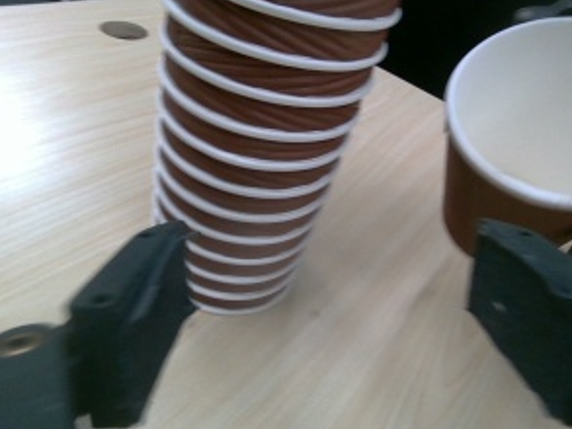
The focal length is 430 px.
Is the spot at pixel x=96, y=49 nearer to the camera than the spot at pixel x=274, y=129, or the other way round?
spot at pixel x=274, y=129
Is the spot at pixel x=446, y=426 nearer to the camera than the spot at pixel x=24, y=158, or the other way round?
spot at pixel x=446, y=426
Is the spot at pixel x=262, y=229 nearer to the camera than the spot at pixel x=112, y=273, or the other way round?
spot at pixel x=112, y=273
